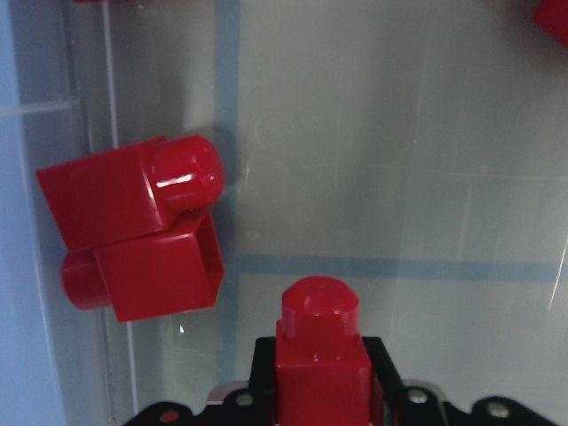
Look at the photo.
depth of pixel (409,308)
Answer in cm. 20.0 cm
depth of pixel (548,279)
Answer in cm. 19.8 cm
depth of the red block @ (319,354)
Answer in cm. 13.6 cm
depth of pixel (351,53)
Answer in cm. 16.6 cm
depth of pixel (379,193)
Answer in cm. 18.3 cm
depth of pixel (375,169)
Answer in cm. 18.0 cm
